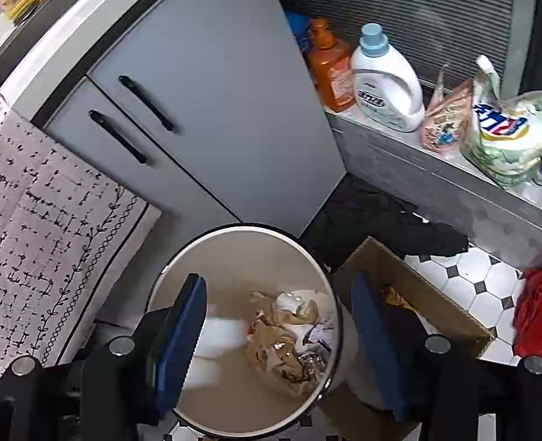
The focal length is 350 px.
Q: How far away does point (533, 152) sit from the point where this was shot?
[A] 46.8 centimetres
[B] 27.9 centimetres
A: A
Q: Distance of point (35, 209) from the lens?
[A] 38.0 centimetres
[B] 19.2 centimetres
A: A
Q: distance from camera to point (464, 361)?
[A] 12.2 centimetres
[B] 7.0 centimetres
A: B
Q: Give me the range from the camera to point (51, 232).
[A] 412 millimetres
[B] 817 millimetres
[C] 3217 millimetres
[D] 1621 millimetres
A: A
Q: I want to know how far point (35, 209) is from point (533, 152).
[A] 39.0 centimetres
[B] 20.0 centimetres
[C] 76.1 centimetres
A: C
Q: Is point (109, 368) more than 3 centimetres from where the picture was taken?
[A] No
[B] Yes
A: B
